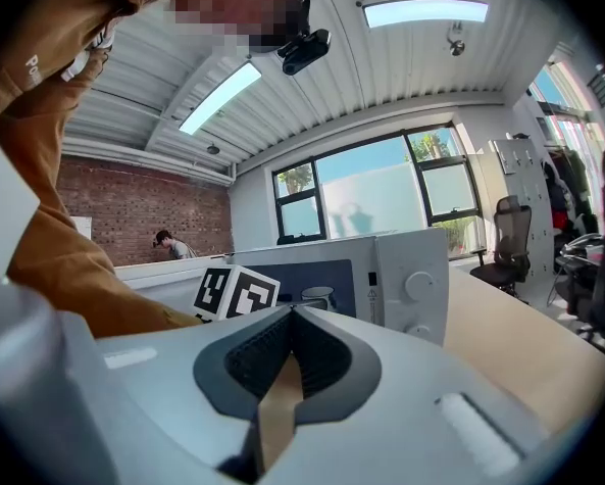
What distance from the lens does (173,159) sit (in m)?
1.933

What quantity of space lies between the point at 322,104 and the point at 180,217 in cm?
310.7

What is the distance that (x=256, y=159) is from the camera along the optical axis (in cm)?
273.0

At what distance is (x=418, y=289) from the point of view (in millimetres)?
182

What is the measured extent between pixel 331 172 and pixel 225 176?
84.56 inches

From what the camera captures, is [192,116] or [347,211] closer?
[192,116]

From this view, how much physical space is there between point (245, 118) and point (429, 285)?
264.7cm

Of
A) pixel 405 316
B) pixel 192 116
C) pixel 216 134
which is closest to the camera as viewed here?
pixel 405 316

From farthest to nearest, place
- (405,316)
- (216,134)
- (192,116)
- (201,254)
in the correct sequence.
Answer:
1. (201,254)
2. (216,134)
3. (192,116)
4. (405,316)

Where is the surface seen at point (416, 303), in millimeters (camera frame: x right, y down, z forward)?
(161, 88, 185)

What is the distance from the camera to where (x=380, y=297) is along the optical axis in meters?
0.229

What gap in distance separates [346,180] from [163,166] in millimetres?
3271

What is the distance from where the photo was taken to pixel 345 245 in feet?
0.823

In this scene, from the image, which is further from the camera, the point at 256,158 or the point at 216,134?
the point at 256,158

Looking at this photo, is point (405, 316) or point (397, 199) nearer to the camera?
point (405, 316)

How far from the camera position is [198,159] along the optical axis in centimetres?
229.0

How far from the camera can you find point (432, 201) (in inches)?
80.73

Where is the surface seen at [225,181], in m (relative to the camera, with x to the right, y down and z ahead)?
(-1.669, -1.333, 2.983)

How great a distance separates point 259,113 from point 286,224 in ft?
6.479

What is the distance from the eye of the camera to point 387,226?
2.350 meters

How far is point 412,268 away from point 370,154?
113.41 inches

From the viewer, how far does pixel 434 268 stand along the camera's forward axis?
17.2cm

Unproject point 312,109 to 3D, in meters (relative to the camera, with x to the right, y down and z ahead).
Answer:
(0.177, -1.991, 1.861)
